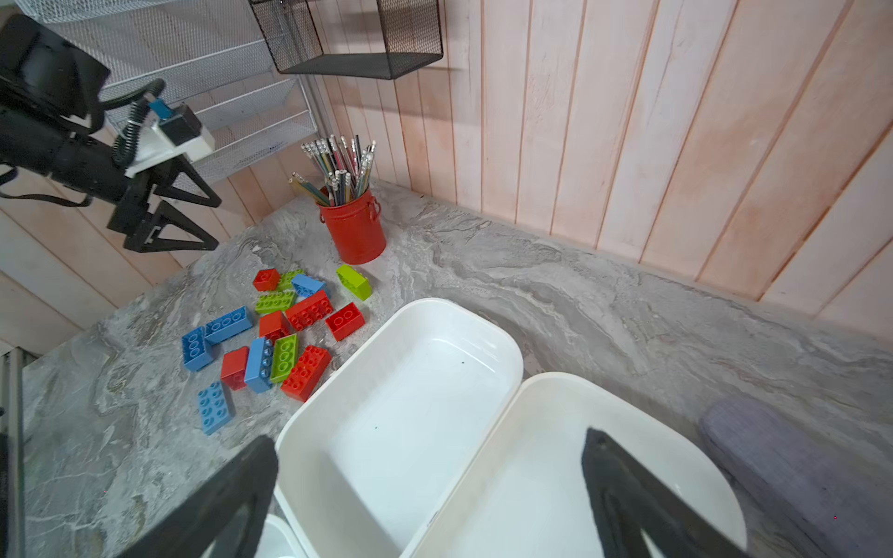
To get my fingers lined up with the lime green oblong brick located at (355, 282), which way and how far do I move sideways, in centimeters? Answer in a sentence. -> Measured left/right from the fingertips, the lime green oblong brick located at (355, 282) sits 10.7 cm to the left.
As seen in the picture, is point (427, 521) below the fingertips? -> Yes.
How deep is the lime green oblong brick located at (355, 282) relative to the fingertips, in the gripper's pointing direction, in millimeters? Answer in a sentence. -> Ignoring sideways offset, the lime green oblong brick located at (355, 282) is ahead of the fingertips along the gripper's axis by 372 mm.
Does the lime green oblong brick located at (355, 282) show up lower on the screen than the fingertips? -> No.
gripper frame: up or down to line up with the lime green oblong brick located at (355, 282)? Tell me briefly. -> Shift down.
